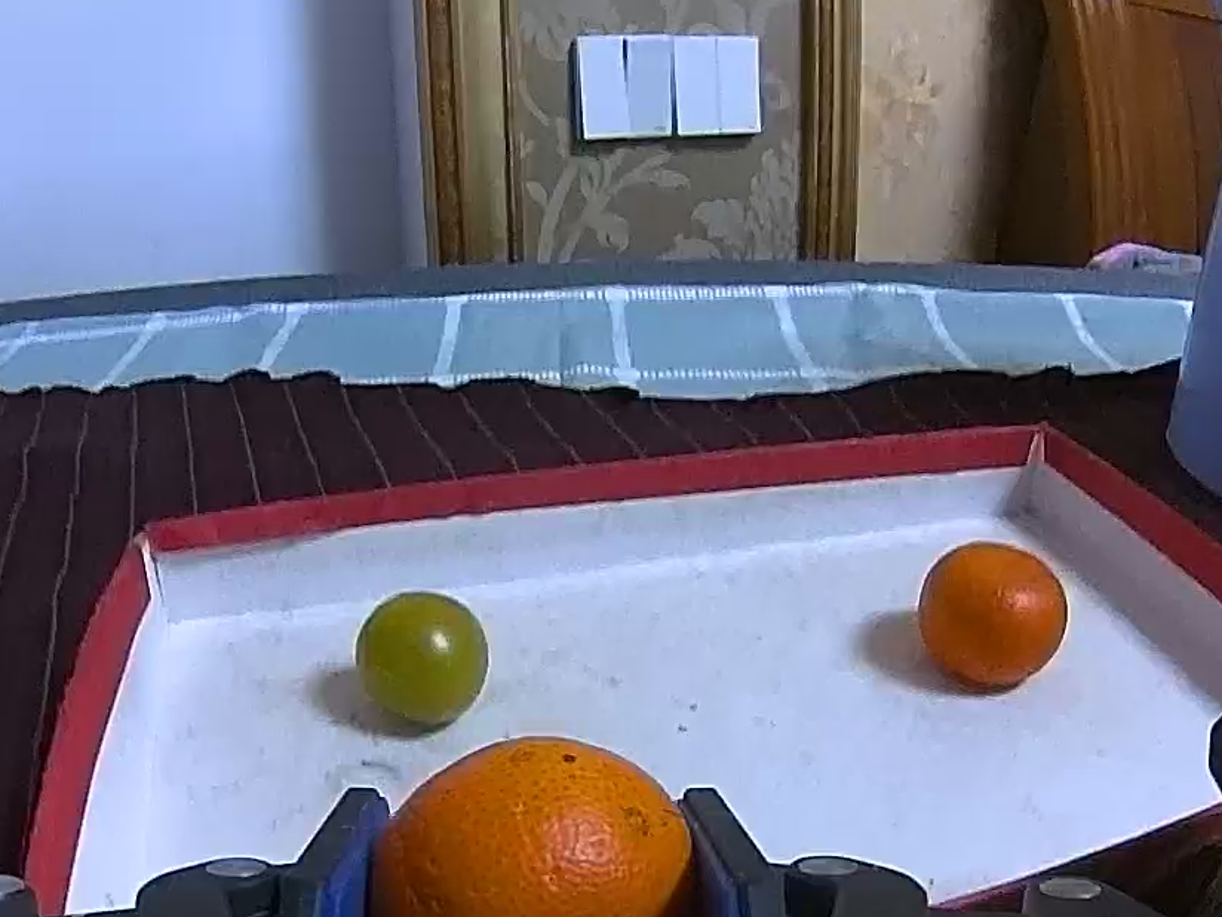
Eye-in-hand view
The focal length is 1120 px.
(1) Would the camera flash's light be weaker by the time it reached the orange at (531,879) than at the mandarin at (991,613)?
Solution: no
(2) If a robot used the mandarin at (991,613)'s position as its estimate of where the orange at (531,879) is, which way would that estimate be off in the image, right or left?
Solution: right
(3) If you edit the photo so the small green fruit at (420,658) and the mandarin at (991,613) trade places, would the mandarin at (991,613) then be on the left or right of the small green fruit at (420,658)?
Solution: left
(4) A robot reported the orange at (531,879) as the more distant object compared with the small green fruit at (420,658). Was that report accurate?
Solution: no
